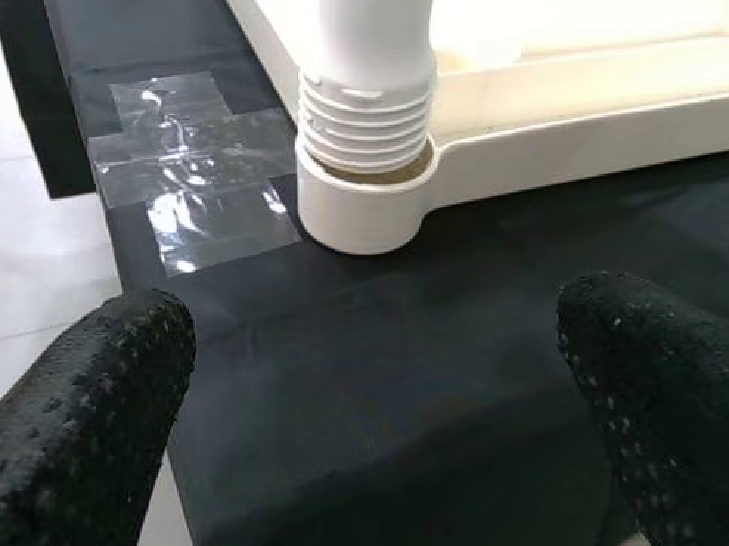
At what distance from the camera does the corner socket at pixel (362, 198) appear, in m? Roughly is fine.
0.20 metres
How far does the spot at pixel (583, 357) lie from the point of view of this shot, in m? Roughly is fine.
0.09 metres
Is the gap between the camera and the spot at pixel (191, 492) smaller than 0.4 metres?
yes
